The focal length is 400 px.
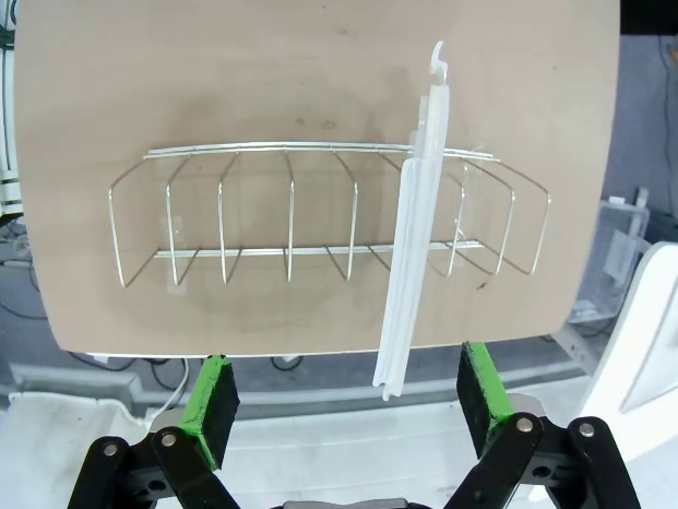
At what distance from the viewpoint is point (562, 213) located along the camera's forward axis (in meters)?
0.382

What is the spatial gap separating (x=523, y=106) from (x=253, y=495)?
1.379 metres

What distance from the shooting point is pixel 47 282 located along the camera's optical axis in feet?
1.037

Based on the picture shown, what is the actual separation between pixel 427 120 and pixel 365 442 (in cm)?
147.1

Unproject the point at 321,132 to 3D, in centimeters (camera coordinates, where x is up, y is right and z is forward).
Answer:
(9.9, -1.4, 31.3)

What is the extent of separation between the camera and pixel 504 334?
43.4 cm

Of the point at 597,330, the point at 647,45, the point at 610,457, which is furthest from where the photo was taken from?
the point at 597,330

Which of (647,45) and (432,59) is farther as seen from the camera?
(647,45)

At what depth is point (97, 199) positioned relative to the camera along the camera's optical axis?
299mm

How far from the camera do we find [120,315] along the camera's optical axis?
0.344 meters

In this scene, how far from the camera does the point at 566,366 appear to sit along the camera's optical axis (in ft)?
5.711

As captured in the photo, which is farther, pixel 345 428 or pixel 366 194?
pixel 345 428

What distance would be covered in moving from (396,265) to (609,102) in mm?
355

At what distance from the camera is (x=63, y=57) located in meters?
0.245

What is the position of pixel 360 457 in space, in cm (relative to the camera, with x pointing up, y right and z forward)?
(-75.8, 8.2, 135.6)

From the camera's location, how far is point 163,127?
0.288 m

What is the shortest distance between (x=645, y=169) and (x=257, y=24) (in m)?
1.891
